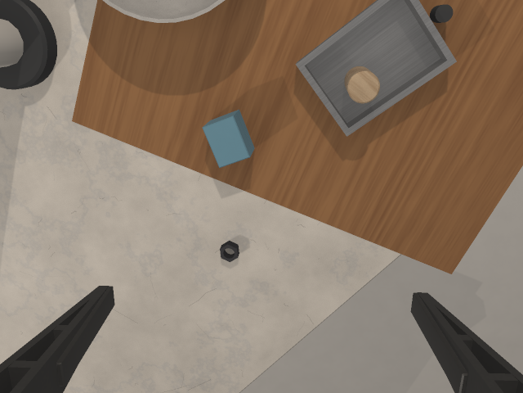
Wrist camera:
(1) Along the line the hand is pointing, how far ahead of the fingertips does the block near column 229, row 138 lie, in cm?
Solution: 28.2cm
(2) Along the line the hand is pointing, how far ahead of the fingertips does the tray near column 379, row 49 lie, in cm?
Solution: 29.6cm
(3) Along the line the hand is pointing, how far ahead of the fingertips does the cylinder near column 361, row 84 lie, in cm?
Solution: 24.9cm
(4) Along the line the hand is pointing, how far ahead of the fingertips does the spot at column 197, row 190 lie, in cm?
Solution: 32.6cm
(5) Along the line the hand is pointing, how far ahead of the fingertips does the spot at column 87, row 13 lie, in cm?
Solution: 32.6cm
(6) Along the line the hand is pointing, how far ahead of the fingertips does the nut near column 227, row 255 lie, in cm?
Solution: 32.2cm
